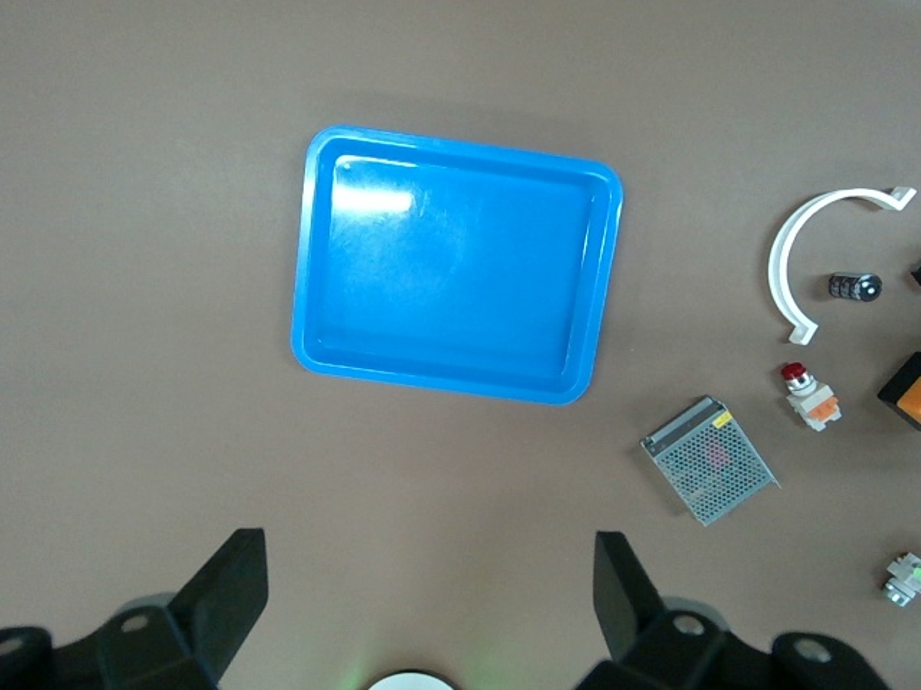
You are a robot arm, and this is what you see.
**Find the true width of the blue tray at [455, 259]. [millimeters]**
332mm

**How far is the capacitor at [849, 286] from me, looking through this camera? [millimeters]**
597mm

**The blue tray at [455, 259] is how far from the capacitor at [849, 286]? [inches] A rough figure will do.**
17in

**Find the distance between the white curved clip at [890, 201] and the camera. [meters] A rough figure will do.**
0.59m

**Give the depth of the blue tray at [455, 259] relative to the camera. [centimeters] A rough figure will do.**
62cm

